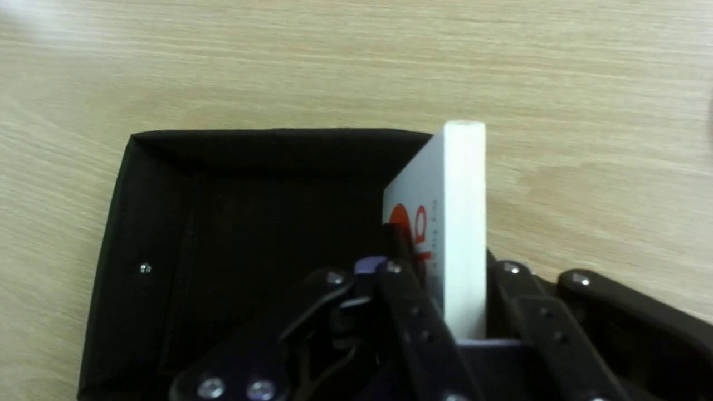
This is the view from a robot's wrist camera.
Prompt: What's the range from the camera to point (167, 47)? Reply in plain English.
Response: It's about 30.8 centimeters away.

Prompt: Please tell me whether point (115, 208) or the book at (466, 223) is farther from the camera. Reply in plain English.
Response: Point (115, 208).

Prompt: Determine whether point (274, 187) or point (120, 43) is closer to the camera. Reply in plain English.
Response: Point (274, 187) is closer.

Prompt: Depth of the black box at (147, 239) from the viewer? Reply in plain English.
Response: It's roughly 22.6 centimeters from the lens.

Prompt: Find the depth of point (214, 295). Reply in plain English.
Response: That's 25.0 centimeters.

Prompt: How far away does point (361, 206) sit from the point where this was shot? Reply in plain English.
Response: Somewhere near 24.1 centimeters.

Prompt: How far apart are point (115, 208) and the black box at (147, 239) in real space, point to point? Reply in plain English.
Response: Close to 2.6 centimeters.

Prompt: From the camera, how far is point (498, 144)? Reply in plain English.
Response: Close to 23.3 centimeters.

